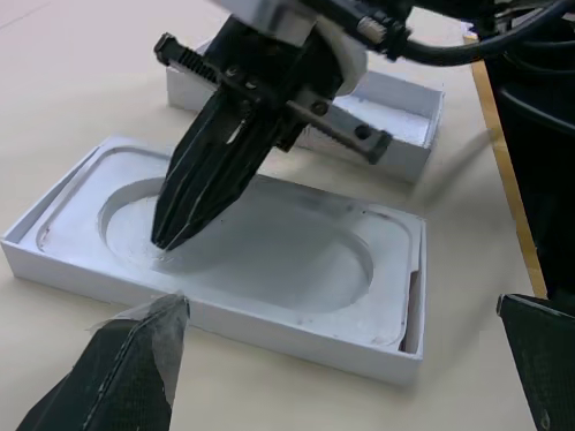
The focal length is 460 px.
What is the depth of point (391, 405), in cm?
16.7
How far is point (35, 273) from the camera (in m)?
0.176
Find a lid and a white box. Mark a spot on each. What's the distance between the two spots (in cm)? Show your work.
Lid: at (393, 114), depth ≈ 34.2 cm
White box: at (216, 327), depth ≈ 17.3 cm
Difference across the image ≈ 17.6 cm
Depth difference = 34.2 - 17.3 = 16.9 cm
Total distance = sqrt(difference across the image^2 + depth difference^2) = sqrt(17.6^2 + 16.9^2) = 24.4 cm
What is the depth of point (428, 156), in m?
0.283
